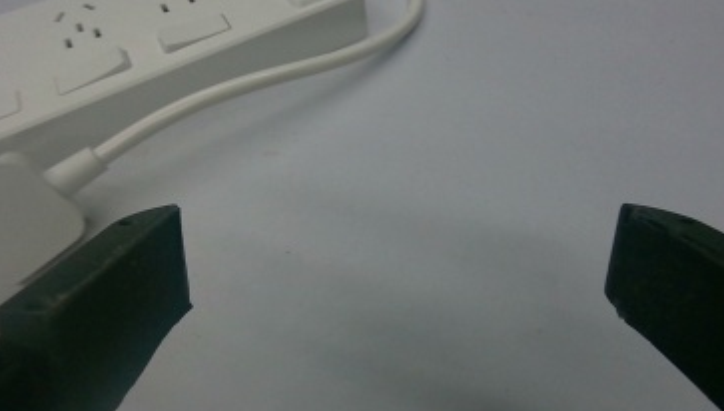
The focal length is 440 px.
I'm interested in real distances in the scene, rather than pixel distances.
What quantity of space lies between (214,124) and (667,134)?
185mm

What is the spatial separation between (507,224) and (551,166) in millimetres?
32

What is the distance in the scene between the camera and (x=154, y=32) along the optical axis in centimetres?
18.4

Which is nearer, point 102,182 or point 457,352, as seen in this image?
point 457,352

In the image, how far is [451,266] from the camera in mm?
146

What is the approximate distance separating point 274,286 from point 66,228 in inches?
2.94

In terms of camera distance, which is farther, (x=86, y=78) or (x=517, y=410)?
(x=86, y=78)

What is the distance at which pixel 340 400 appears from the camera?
0.127m

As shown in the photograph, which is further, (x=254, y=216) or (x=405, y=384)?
(x=254, y=216)

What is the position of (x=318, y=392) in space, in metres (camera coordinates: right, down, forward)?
(-0.013, 0.055, 0.128)

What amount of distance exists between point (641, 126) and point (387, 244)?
4.47 inches

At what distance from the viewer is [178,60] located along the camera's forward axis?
17.3 centimetres

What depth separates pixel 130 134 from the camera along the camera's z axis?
0.154 metres

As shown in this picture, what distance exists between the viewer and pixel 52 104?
16.4 cm

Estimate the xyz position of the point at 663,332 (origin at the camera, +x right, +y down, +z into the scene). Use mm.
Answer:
(52, 22, 77)

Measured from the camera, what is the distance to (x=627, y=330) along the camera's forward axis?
13.3cm

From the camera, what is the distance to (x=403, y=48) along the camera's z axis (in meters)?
0.205

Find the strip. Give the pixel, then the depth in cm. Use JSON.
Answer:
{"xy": [132, 32], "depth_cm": 18.5}
